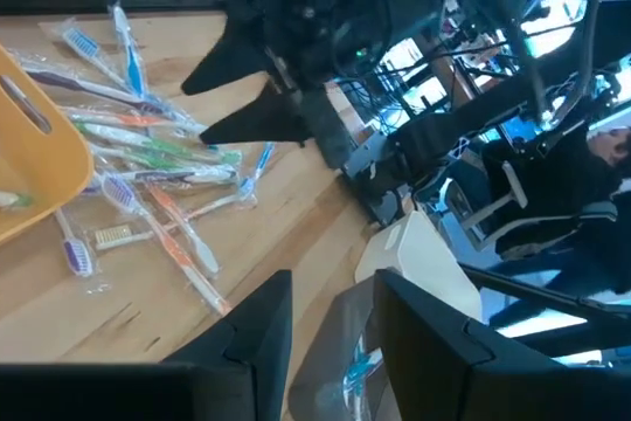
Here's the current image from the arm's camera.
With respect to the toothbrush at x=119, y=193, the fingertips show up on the right side of the frame.
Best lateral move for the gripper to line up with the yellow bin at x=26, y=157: left.
